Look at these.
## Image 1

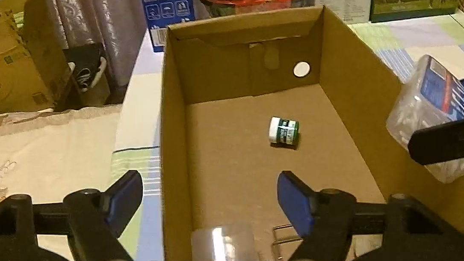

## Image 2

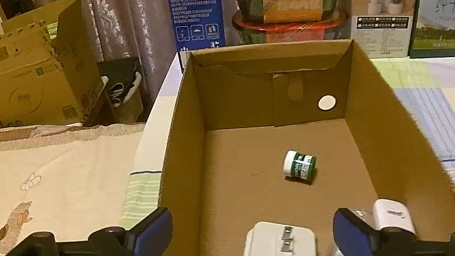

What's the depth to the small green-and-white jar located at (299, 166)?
37.7 cm
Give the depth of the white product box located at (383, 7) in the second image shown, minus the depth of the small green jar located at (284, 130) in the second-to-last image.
17.6 cm
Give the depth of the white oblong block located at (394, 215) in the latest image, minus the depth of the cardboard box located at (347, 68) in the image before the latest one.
-8.4 cm
